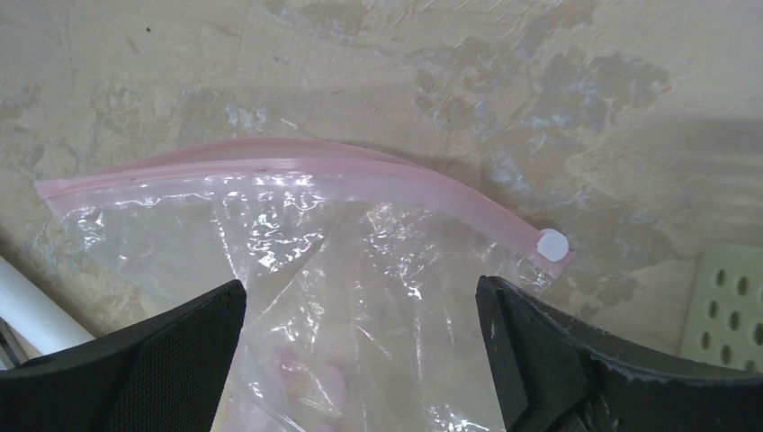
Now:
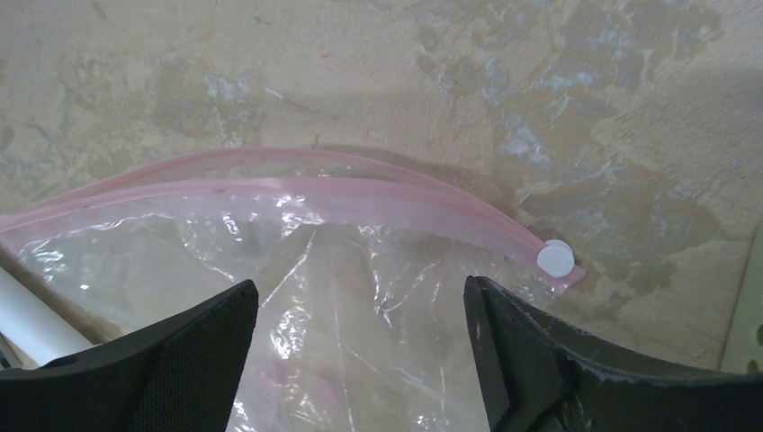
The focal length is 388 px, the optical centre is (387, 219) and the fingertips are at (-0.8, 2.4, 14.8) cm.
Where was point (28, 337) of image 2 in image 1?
[31, 326]
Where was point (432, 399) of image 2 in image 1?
[442, 387]
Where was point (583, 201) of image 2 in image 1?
[558, 224]
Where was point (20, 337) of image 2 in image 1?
[23, 327]
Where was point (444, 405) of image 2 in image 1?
[456, 392]
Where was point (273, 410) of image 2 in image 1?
[286, 396]
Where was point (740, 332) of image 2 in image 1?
[689, 339]
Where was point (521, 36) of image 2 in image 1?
[505, 82]
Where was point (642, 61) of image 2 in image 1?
[606, 107]
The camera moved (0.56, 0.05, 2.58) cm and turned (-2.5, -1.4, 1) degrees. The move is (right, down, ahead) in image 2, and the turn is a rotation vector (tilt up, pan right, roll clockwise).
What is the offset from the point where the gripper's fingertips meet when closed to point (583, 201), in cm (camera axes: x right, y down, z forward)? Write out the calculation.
In image 1: (558, 224)
Lens distortion: small
Corrected for the turn = (558, 224) rotated by (2.5, 1.4, -1) degrees = (569, 204)
Disparity in x = 569 − 583 = -14 px
Pixels from centre = 569 − 387 = 182 px
Depth = (focal length × move right − pixels from centre × move ahead) / disparity = (388 × 0.56 − 182 × 2.58) / (-14) = (217.28 − 469.56) / (-14) = -252.28 / (-14) = 18.0 cm
Right of the camera = (x − centre x) × depth / focal length = (583 − 387) × 18.0 / 388 = 9.1 cm
Down from the camera = (y − centre y) × depth / focal length = (201 − 219) × 18.0 / 388 = -0.8 cm
From the fingertips = (right, down, depth) − fingertips = (9.1, -0.8, 18.0) − (-0.8, 2.4, 14.8) = (9.9, -3.2, 3.2) cm
Is that point where the fingertips would close? no
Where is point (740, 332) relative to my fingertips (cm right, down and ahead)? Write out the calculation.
In image 1: (689, 339)
Lens distortion: small
Corrected for the turn = (689, 339) rotated by (2.5, 1.4, -1) degrees = (703, 317)
Disparity in x = 703 − 740 = -37 px
Pixels from centre = 703 − 387 = 316 px
Depth = (focal length × move right − pixels from centre × move ahead) / disparity = (388 × 0.56 − 316 × 2.58) / (-37) = (217.28 − 815.28) / (-37) = -598 / (-37) = 16.2 cm
Right of the camera ≈ 14.9 cm
Down from the camera ≈ 4.8 cm
From the fingertips = (right, down, depth) − fingertips = (14.9, 4.8, 16.2) − (-0.8, 2.4, 14.8) = (15.7, 2.4, 1.4) cm
Is that point where the fingertips would close? no
